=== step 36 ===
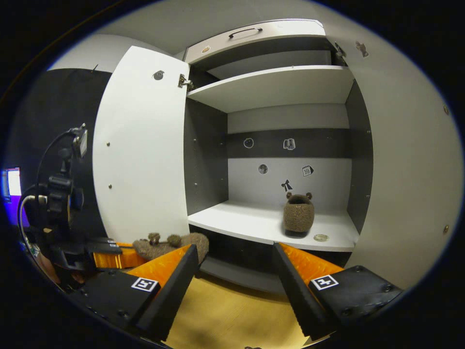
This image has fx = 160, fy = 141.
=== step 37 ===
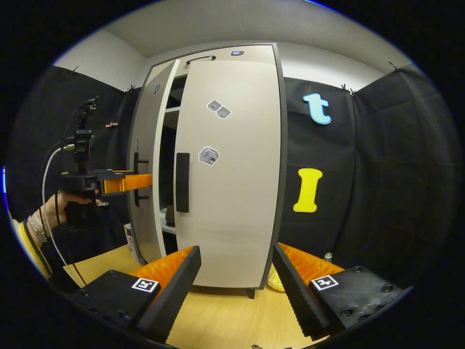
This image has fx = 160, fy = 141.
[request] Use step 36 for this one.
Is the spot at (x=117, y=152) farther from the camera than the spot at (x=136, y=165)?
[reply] Nope.
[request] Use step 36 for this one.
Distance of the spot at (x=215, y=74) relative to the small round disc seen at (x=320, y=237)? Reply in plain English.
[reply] Close to 77 cm.
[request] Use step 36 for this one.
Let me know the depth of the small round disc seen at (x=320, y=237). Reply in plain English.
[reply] The depth is 30 cm.
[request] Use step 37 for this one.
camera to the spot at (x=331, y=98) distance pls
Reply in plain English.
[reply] The spot at (x=331, y=98) sits about 82 cm away.
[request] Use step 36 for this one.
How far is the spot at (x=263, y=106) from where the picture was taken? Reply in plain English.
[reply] Somewhere near 57 cm.
